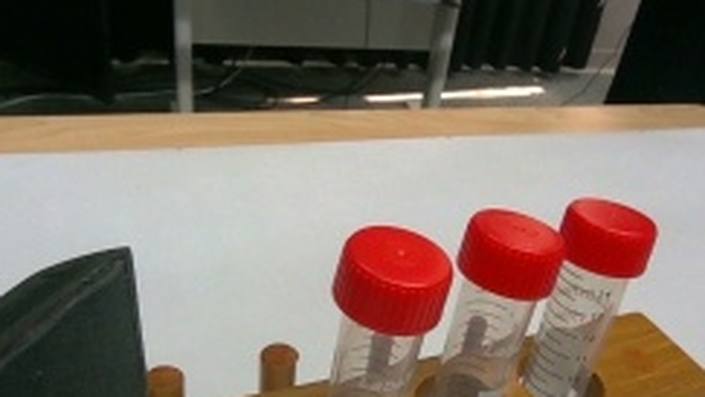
### Is the distance from the camera to the surface at (230,262) smaller than the distance from the camera to the surface at (587,73)? True or false?
True.

### How far away does the surface at (398,88) sit from the point where this was shot? Reply in plain English.
2.27 m from the camera.

### Estimate how far from the lens the surface at (593,39) is. Reply in plain English.
I'd say 2.62 m.

### I need to know: is the surface at (274,308) over 0.19 m from the camera? True or false?
True.

### So how far away from us is the surface at (221,169) in this picture? Reply in plain English.
About 0.40 m from the camera.

### Where along the depth axis is the surface at (483,140), counting from the camera? Reply in plain English.
Estimated at 0.49 m.

